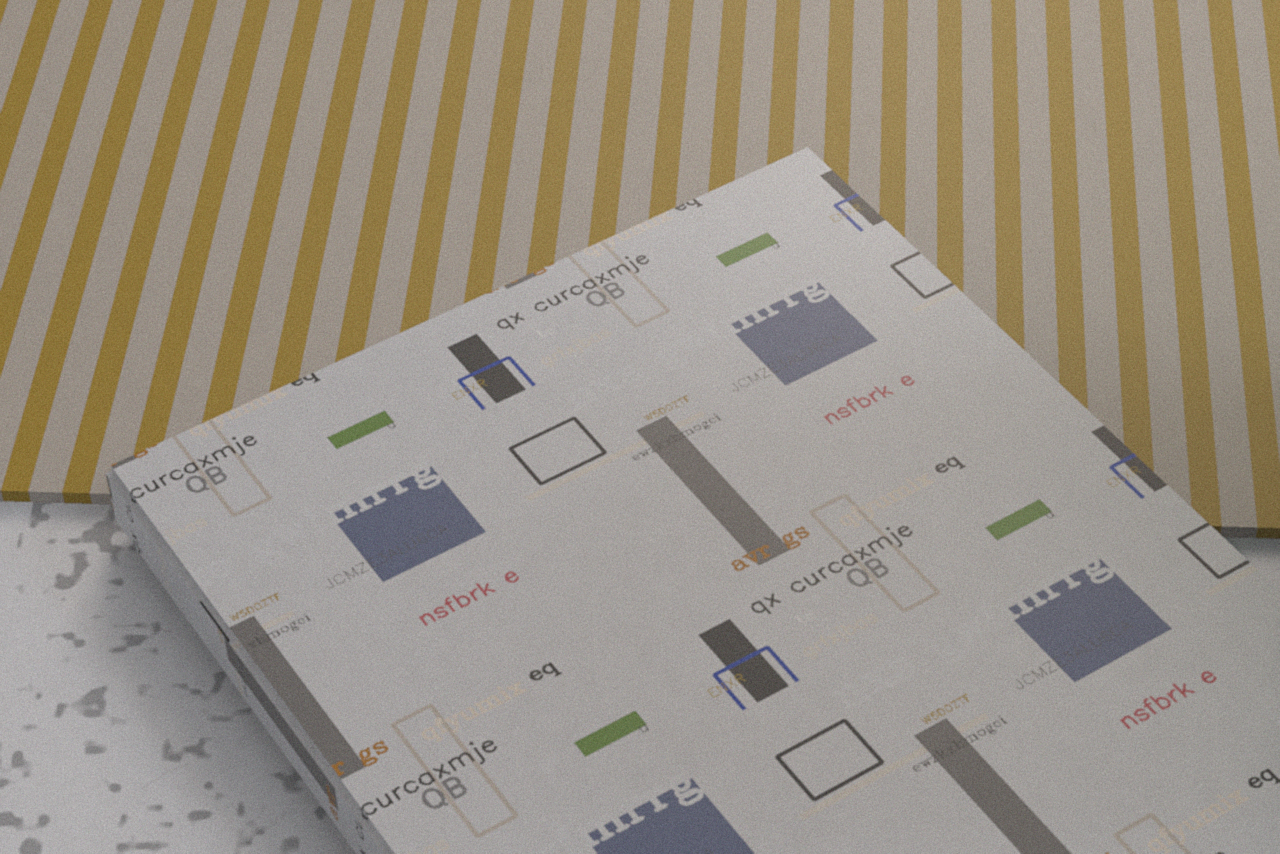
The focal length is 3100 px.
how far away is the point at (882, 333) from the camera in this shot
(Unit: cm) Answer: 44.1 centimetres
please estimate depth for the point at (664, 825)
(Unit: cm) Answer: 38.2 centimetres
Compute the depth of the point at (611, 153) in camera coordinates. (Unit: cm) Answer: 48.6 centimetres
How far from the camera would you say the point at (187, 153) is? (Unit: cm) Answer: 49.0 centimetres
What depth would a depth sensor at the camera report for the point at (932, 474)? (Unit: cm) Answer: 42.2 centimetres
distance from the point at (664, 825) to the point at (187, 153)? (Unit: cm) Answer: 16.0 centimetres
